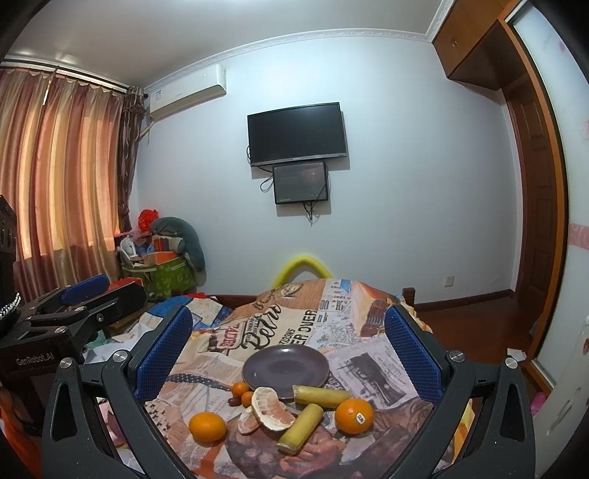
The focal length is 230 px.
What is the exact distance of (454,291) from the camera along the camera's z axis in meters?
1.580

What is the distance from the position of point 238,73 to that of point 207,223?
141.0cm

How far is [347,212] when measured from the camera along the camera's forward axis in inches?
65.02

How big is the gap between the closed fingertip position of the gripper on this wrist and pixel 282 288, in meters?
0.891

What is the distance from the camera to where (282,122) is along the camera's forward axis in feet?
5.091

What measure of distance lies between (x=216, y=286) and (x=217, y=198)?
0.779m

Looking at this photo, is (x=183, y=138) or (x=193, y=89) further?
(x=183, y=138)

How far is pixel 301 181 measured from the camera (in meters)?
1.601

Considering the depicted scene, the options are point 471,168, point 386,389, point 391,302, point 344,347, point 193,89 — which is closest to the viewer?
point 386,389

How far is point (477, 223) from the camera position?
1430mm

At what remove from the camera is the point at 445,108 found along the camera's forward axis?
1.306 metres

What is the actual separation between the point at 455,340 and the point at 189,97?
2.941 meters

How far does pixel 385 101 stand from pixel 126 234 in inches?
100.04

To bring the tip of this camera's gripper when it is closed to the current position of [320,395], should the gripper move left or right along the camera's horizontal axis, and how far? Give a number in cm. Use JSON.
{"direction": "right", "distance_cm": 5.8}

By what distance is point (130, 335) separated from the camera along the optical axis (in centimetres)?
81.6

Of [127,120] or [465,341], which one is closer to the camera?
[465,341]

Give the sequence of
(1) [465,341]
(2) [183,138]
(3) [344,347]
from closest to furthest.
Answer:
1. (3) [344,347]
2. (1) [465,341]
3. (2) [183,138]

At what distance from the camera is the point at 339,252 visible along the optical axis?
1719 mm

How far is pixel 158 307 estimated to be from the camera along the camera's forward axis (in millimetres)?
1076

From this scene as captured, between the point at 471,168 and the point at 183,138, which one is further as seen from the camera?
the point at 183,138

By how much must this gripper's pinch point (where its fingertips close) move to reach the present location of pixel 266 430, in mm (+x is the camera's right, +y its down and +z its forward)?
(-38, 279, 162)

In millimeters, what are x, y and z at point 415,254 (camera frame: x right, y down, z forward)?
(1009, 78, 1602)

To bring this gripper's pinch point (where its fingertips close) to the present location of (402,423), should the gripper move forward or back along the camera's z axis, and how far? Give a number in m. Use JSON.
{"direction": "forward", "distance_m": 0.143}

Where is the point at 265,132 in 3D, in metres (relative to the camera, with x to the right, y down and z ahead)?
(-0.173, -0.852, 1.590)

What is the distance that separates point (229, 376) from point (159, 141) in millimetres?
2281

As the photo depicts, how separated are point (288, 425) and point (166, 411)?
0.244m

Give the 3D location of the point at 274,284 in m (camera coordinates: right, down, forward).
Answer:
(-0.112, 0.325, 1.833)
